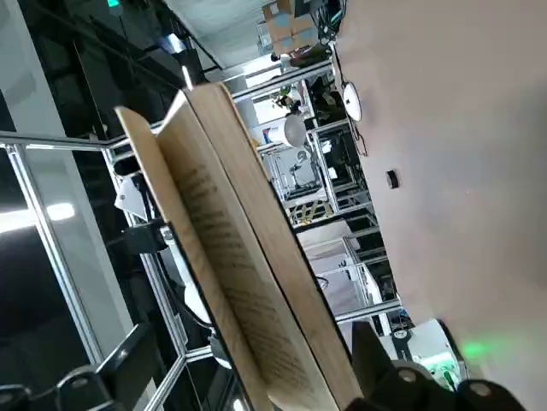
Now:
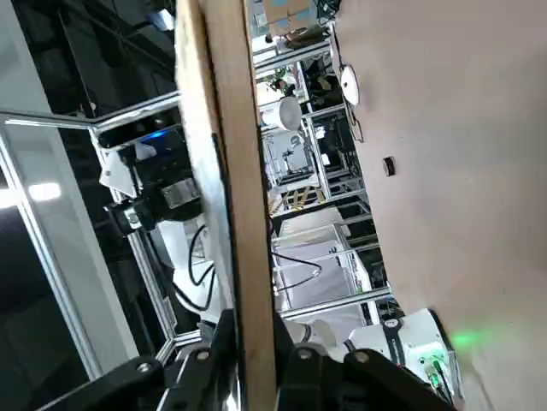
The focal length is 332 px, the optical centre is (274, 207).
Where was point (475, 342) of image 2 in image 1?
[484, 352]
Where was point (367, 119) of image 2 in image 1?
[369, 134]
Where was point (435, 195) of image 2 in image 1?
[437, 207]
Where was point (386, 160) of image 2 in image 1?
[389, 173]
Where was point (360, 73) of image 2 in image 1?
[361, 90]
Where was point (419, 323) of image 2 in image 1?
[428, 333]
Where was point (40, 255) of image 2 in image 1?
[56, 272]
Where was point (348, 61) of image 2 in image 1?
[349, 79]
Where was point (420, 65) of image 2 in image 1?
[415, 84]
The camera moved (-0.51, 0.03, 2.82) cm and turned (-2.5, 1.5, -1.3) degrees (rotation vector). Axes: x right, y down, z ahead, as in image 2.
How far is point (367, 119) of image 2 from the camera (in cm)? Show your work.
Match in image 1: (369, 134)
Lens distortion: small
Without the rotation = (369, 134) rotated by (2.5, -1.5, 1.3) degrees = (362, 121)
Shift in x = 362 - 367 = -5 px, too small to triangulate
Depth ≈ 112.3 cm
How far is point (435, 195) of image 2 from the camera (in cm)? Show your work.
Match in image 1: (437, 207)
Lens distortion: small
Without the rotation = (437, 207) rotated by (2.5, -1.5, 1.3) degrees = (427, 196)
Shift in x = 427 - 435 = -8 px, too small to triangulate
Depth ≈ 68.6 cm
